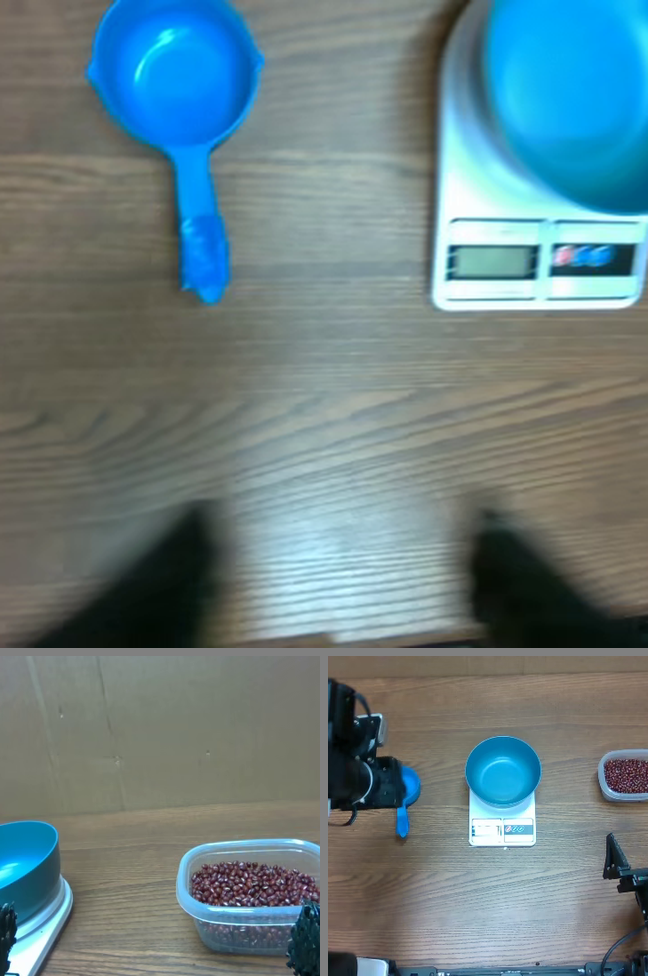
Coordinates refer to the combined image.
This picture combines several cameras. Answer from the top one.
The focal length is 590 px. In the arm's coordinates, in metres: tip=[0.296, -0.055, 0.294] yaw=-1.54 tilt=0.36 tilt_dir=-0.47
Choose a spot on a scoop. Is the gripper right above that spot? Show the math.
Scoop: at (175, 76)
Spot straight below the gripper: (271, 313)
Error right in the picture ≈ -0.057 m
Error up in the picture ≈ 0.148 m
Picture right, in the arm's axes = (cos(yaw), sin(yaw)) = (cos(-1.54), sin(-1.54)) = (0.031, -1.000)
Picture up, in the arm's axes = (-sin(yaw), cos(yaw)) = (1.000, 0.031)
Move = error right · picture right + error up · picture up = -0.057 · (0.031, -1.000) + 0.148 · (1.000, 0.031) = (0.146, 0.062) m
Target = tip + move = (0.296, -0.055) + (0.146, 0.062) = (0.442, 0.007) m
Distance to move = √(0.146² + 0.062²) = 0.159 m
Lined up (within 0.02 m)? 0.159 ≥ 0.02, so no
